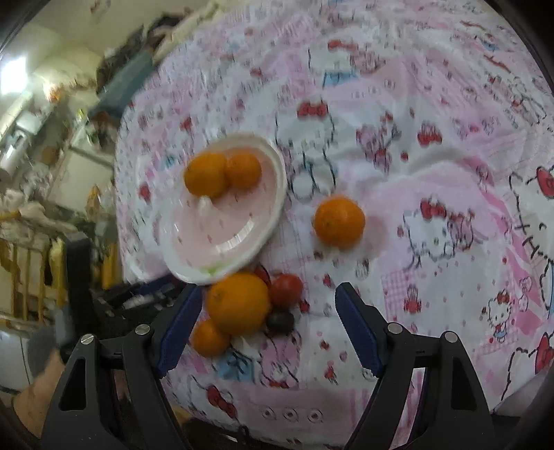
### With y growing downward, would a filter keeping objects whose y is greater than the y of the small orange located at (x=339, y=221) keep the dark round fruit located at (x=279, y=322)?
yes

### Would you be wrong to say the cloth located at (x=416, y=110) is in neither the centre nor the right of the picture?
yes

